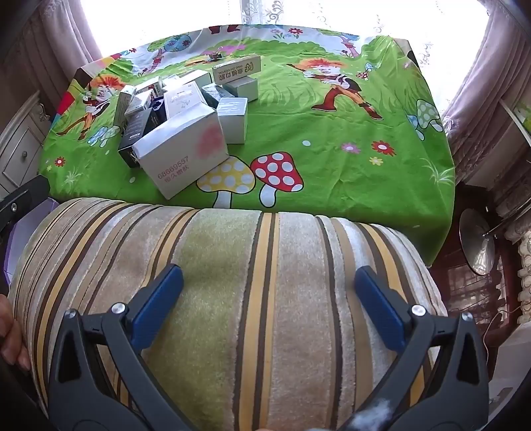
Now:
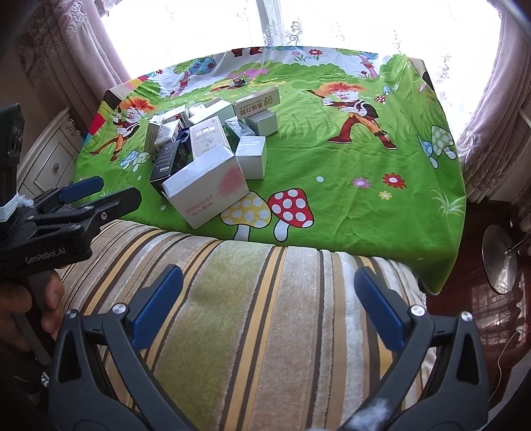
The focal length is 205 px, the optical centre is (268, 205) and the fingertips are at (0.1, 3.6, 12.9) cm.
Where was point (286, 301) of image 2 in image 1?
[290, 275]
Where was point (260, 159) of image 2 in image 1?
[242, 120]
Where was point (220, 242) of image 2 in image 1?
[198, 210]
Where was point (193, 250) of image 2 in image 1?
[166, 221]
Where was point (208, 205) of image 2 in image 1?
[183, 169]
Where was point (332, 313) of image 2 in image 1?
[344, 288]
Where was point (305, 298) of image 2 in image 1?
[313, 270]
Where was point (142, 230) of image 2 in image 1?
[107, 204]
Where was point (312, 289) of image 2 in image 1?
[319, 258]
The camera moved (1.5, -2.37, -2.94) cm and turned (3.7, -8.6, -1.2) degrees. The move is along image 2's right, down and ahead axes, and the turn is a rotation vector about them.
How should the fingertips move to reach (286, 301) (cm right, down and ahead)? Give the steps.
Same point in image 1: (290, 275)
Lens distortion: small
Corrected for the turn = (290, 275) rotated by (-3.7, 8.6, 1.2) degrees = (321, 293)
Disparity in x = 321 − 286 = 35 px
Pixels from centre = 321 − 268 = 53 px
Depth = (focal length × move right − pixels from centre × move ahead) / disparity = (205 × 1.5 − 53 × (-2.94)) / 35 = (307.5 − (-155.82)) / 35 = 463.32 / 35 = 13.2 cm
Right of the camera ≈ 1.2 cm
Down from the camera ≈ 6.6 cm
From the fingertips = (right, down, depth) − fingertips = (1.2, 6.6, 13.2) − (0.1, 3.6, 12.9) = (1.1, 3.0, 0.3) cm
Between the fingers? no
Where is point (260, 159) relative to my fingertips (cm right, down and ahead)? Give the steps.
Same point in image 1: (242, 120)
Lens distortion: too large to triangulate
Depth by eye ≈ 24.6 cm
Right of the camera ≈ -1.0 cm
Down from the camera ≈ -5.7 cm
From the fingertips = (right, down, depth) − fingertips = (-1.0, -5.7, 24.6) − (0.1, 3.6, 12.9) = (-1.1, -9.3, 11.7) cm
Between the fingers? no
